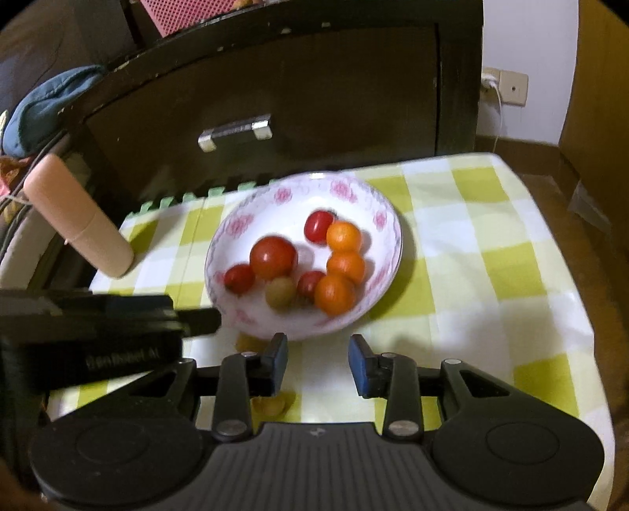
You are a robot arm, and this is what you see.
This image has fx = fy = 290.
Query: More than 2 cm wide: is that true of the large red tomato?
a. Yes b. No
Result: a
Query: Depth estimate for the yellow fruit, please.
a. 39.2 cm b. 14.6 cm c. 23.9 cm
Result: c
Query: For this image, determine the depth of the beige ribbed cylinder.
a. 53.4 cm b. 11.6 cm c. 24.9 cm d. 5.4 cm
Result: c
